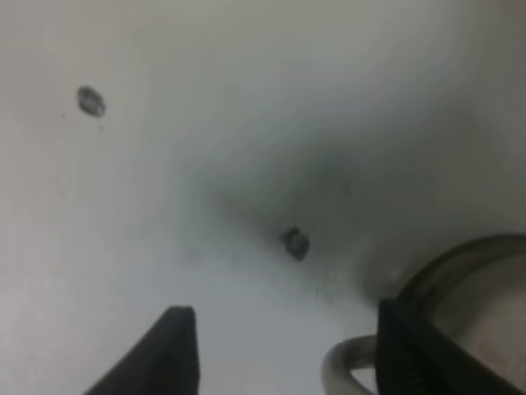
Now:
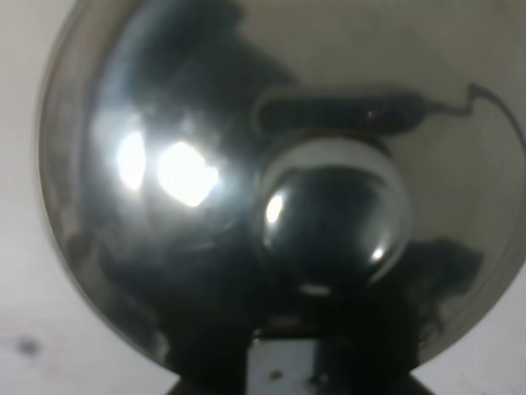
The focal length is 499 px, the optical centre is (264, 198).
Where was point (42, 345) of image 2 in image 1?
out of view
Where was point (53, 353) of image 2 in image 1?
out of view
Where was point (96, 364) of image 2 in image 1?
out of view
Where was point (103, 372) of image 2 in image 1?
out of view
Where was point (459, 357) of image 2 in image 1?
out of view
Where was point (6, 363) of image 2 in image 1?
out of view
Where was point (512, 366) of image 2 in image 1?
out of view
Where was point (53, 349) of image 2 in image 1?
out of view
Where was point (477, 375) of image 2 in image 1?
out of view
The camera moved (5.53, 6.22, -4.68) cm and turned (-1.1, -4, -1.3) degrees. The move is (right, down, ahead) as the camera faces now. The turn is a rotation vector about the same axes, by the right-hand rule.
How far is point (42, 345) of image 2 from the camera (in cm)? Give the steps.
Same point in image 1: out of view, so can't triangulate
Depth by eye ≈ 24.8 cm
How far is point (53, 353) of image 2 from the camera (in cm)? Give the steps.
Same point in image 1: out of view, so can't triangulate
Depth by eye ≈ 24.9 cm
